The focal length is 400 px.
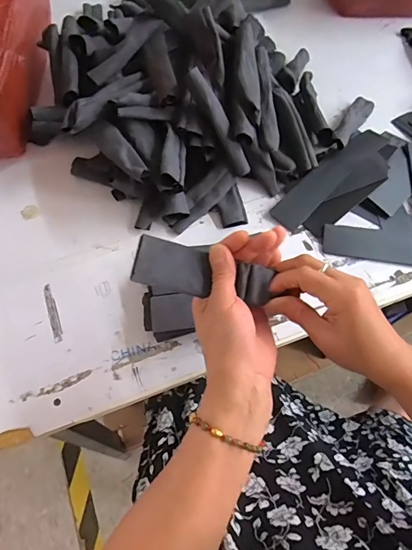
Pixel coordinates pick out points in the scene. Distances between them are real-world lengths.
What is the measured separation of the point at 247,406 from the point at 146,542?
0.404 ft

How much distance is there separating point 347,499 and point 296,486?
0.169 ft

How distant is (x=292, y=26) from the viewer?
78.8cm

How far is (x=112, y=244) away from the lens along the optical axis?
21.25 inches

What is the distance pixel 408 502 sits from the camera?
49.6 centimetres

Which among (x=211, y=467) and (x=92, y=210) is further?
(x=92, y=210)

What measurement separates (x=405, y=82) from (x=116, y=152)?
1.826 ft

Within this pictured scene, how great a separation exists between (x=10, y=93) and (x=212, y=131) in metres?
0.278

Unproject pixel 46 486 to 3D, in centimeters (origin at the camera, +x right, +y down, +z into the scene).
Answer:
(-44.0, 58.1, 108.7)

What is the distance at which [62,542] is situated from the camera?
1035 mm

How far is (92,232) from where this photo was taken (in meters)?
0.553

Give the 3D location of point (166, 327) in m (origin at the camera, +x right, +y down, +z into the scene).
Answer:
(-0.046, 0.061, 0.459)

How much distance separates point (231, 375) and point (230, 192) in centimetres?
32.9

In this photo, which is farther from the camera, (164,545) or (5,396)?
(5,396)

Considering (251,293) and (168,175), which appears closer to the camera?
(251,293)

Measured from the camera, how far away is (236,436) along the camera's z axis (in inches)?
12.37

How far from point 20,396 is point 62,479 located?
2.633 ft

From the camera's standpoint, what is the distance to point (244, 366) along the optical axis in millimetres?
326

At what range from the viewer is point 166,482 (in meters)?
0.305

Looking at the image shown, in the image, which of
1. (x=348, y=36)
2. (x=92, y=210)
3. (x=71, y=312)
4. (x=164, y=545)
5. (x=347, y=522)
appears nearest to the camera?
(x=164, y=545)

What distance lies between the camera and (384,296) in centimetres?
52.6

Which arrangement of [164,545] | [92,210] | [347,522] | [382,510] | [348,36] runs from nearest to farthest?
[164,545], [347,522], [382,510], [92,210], [348,36]

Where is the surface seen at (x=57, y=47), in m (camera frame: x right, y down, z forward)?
(-0.225, -0.343, 0.595)
